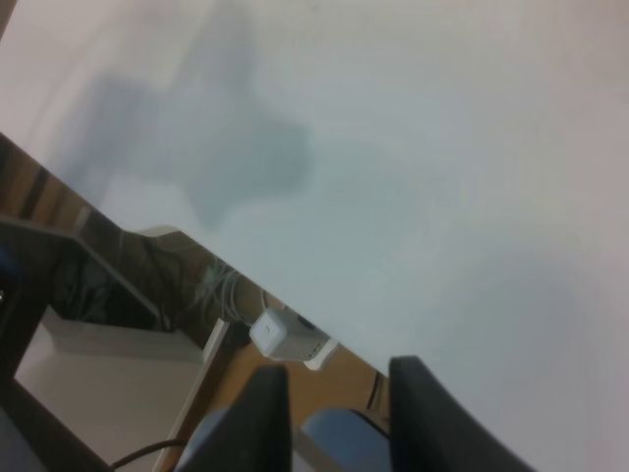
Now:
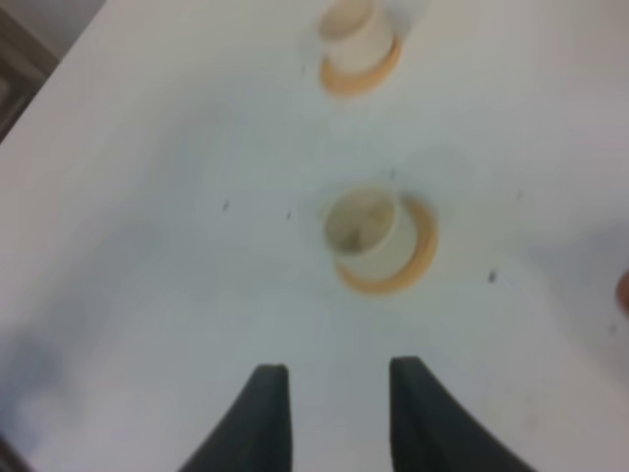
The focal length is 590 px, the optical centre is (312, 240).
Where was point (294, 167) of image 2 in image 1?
out of view
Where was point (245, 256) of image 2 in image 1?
out of view
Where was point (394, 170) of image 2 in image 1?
out of view
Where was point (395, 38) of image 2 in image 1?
out of view
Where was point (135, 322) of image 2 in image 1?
[221, 58]
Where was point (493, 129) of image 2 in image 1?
out of view
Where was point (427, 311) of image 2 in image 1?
out of view
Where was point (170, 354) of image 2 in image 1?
[261, 83]
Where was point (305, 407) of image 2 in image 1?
[418, 108]
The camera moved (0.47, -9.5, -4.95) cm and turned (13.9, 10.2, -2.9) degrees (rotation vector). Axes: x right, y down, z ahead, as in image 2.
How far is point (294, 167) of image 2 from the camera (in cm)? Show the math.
In image 1: out of view, so can't triangulate
Depth ≈ 47.7 cm
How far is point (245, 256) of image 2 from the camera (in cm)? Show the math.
In image 1: out of view, so can't triangulate
Depth ≈ 45.4 cm
